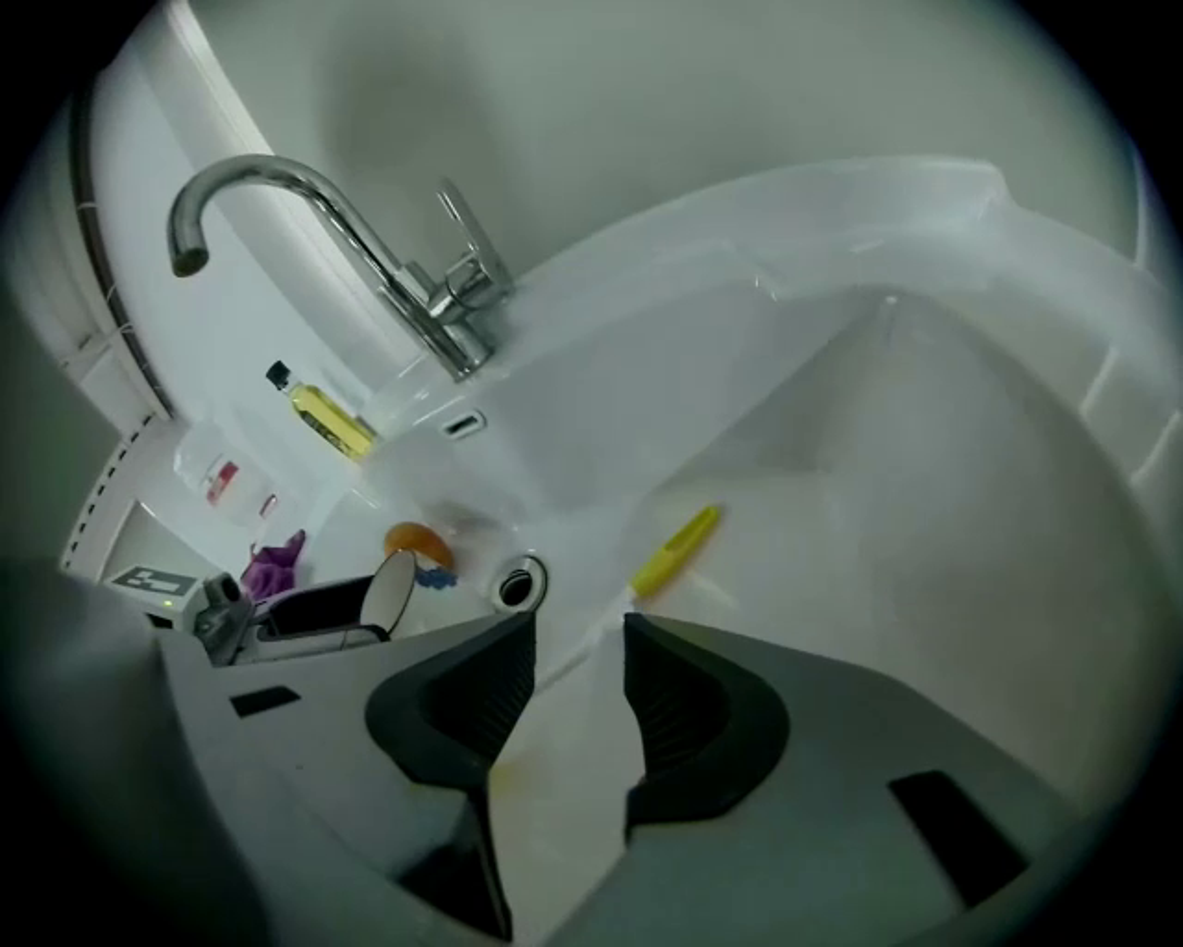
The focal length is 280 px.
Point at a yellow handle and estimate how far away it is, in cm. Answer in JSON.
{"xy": [671, 557], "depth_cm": 17.8}
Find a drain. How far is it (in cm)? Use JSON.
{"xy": [520, 587], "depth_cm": 23.2}
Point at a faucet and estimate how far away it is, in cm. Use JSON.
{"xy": [437, 311], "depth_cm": 18.4}
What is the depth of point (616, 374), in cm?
15.4
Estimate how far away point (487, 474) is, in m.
0.239
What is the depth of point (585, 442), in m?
0.189
